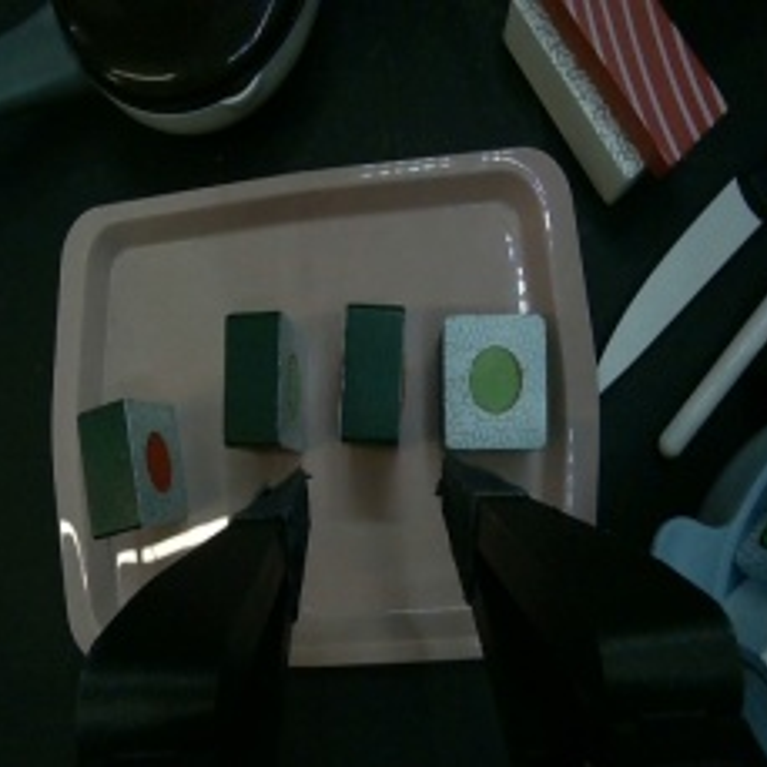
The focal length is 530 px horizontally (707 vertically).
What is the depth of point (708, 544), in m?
0.150
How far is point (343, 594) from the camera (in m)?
0.205
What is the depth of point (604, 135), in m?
0.185
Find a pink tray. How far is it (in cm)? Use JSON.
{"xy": [319, 236], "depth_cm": 21.6}
